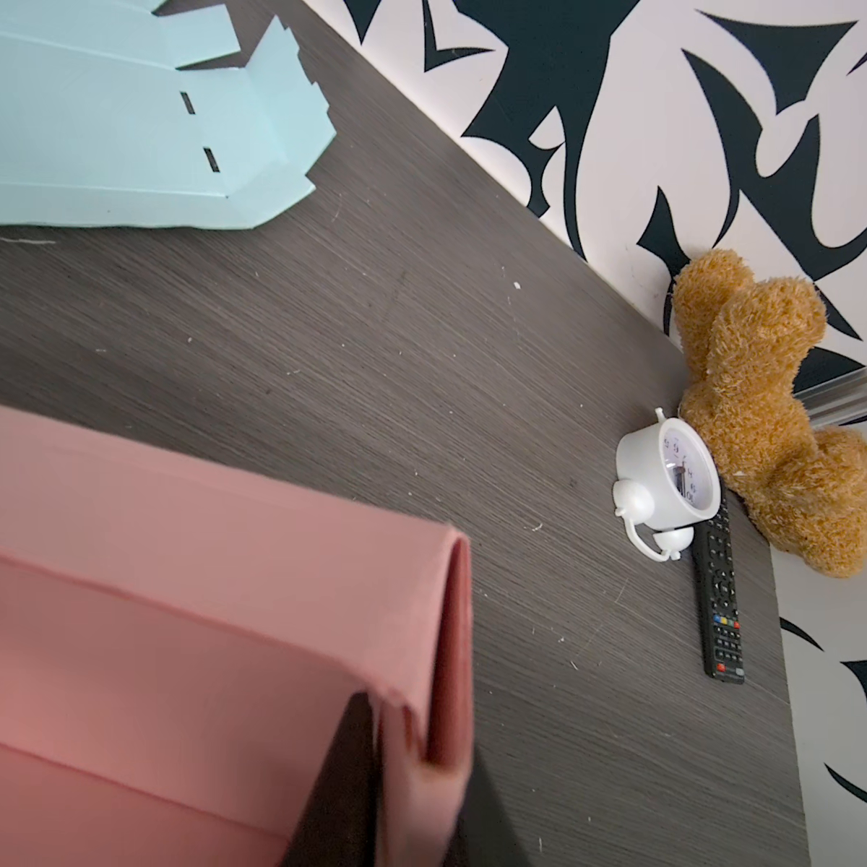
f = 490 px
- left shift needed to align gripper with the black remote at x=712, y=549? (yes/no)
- No
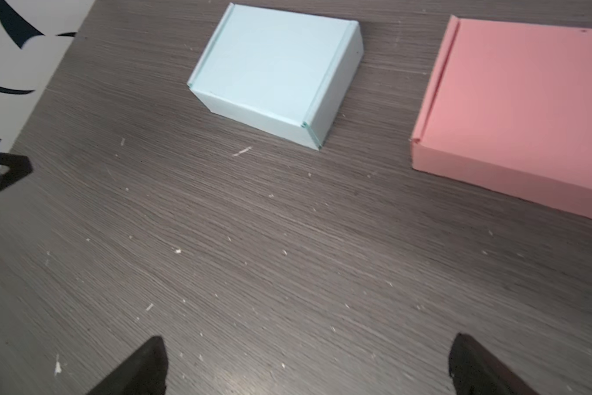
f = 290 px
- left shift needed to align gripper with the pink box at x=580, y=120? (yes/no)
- No
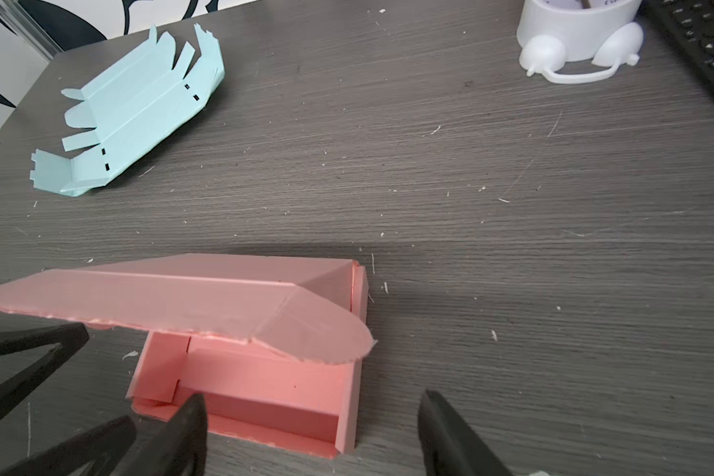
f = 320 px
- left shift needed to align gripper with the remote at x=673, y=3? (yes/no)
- No
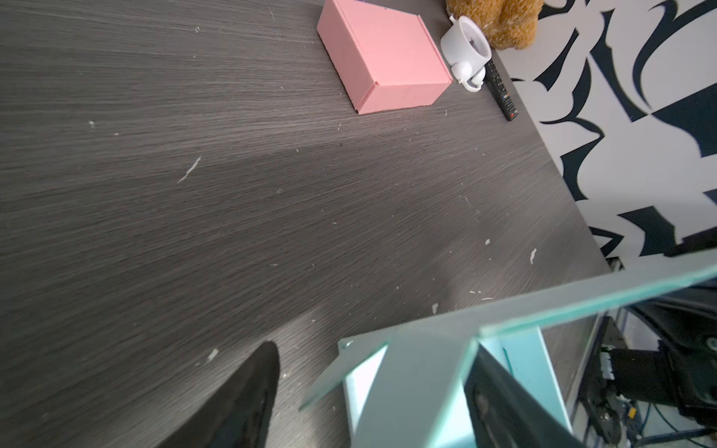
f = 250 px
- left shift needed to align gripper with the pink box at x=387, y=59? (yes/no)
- No
